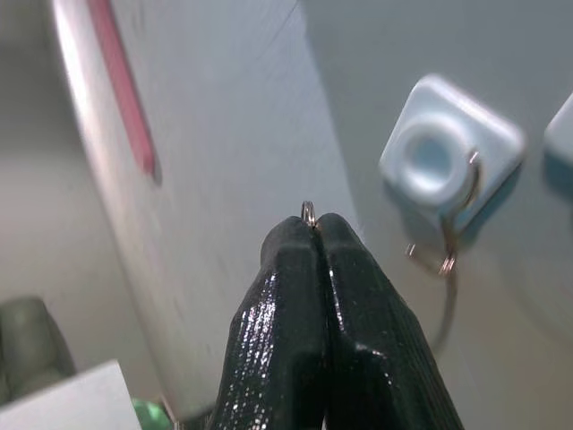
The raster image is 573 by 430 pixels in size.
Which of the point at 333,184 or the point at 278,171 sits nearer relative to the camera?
the point at 333,184

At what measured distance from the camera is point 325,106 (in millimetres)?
165

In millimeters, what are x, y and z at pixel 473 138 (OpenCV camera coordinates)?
(55, -21, 105)

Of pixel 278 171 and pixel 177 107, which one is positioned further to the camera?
pixel 177 107

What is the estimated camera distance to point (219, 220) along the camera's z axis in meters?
0.342

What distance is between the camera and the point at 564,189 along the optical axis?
0.094 meters

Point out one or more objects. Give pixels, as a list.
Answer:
- thin metal key ring (309,212)

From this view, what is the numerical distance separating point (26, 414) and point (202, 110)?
3.075ft

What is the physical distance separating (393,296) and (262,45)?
0.169 meters

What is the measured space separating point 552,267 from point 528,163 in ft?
0.100

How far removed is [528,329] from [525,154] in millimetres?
55

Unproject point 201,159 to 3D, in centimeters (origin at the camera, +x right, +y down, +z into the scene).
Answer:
(-7.8, -4.8, 33.6)

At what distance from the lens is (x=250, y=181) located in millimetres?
256

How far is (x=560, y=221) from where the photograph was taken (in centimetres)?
9.7

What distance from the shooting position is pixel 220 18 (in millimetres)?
227

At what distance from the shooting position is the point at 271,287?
0.217ft

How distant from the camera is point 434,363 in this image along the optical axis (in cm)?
6.0

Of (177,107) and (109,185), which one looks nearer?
(177,107)
